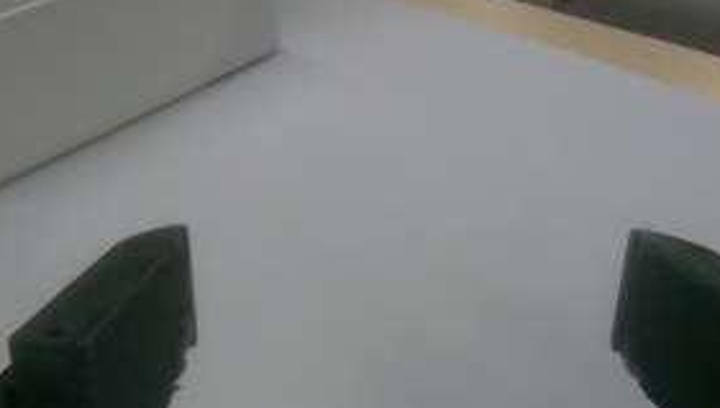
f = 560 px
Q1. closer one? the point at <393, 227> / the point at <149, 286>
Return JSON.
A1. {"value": "point at <149, 286>"}

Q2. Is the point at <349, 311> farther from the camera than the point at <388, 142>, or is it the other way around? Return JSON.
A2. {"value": "point at <388, 142>"}

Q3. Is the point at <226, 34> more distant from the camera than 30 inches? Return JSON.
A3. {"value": false}

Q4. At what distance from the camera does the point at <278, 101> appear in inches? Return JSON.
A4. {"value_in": 15.3}

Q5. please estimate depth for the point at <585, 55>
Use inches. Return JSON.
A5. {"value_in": 17.5}

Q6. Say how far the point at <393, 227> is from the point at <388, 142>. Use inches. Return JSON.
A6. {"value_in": 2.9}

